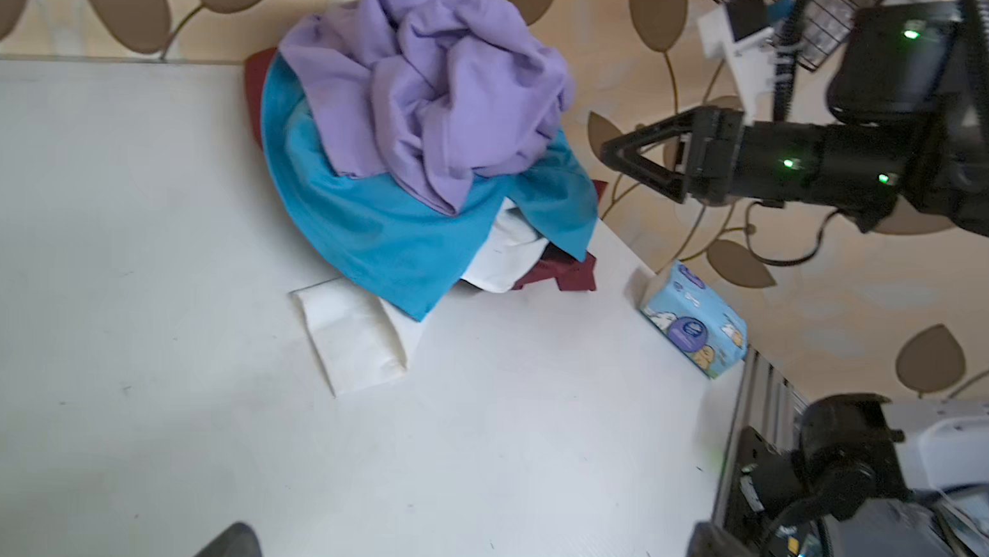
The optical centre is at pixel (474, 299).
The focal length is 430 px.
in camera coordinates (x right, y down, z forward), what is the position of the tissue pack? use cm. (27.6, 0.7, 56.7)
